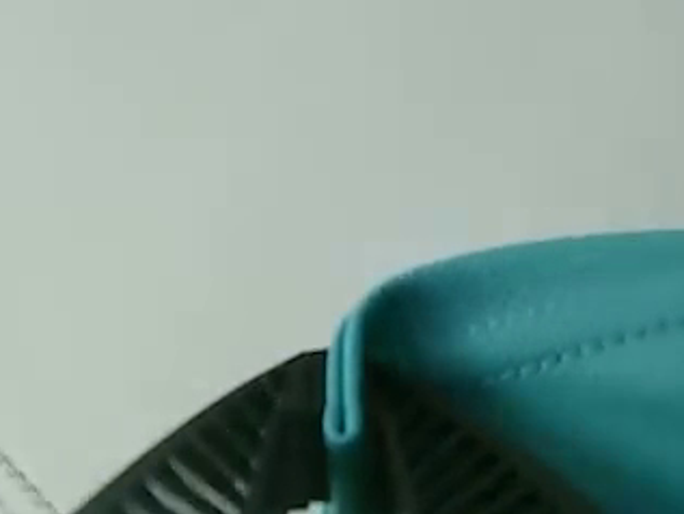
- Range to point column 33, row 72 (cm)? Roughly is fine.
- 59 cm
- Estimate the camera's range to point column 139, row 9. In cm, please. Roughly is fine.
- 57 cm
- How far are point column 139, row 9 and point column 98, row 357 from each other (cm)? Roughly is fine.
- 21 cm
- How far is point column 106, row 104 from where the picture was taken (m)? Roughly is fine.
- 0.58 m
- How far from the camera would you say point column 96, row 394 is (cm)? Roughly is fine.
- 60 cm
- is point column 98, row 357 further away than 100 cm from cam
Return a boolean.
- false
